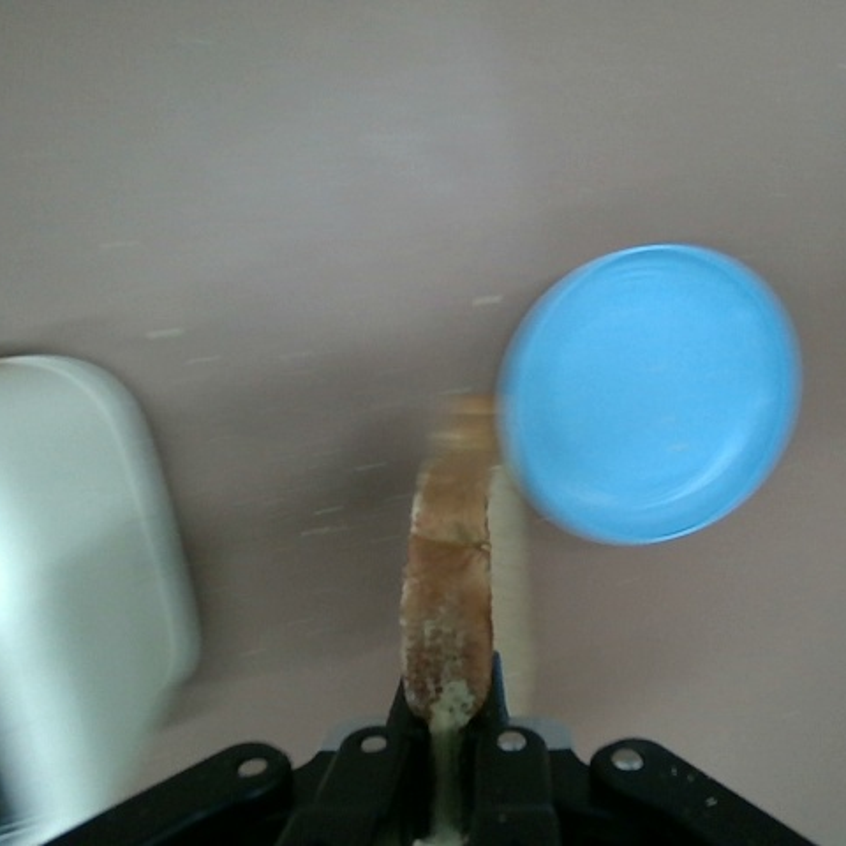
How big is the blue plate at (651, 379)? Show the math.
Real size ≈ 20.0 cm
Opposite edges: (650, 245), (650, 541)
Size in the image = 541 - 245 = 296 px
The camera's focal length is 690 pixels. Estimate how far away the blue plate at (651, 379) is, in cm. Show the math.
Depth = focal length · real size / size in the image = 690 · 20.0 / 296 = 46.6 cm
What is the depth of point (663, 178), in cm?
43.6
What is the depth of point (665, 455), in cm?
47.7
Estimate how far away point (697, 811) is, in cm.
9.7
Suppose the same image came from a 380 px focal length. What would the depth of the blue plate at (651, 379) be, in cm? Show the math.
Depth = focal length · real size / size in the image = 380 · 20.0 / 296 = 25.7 cm
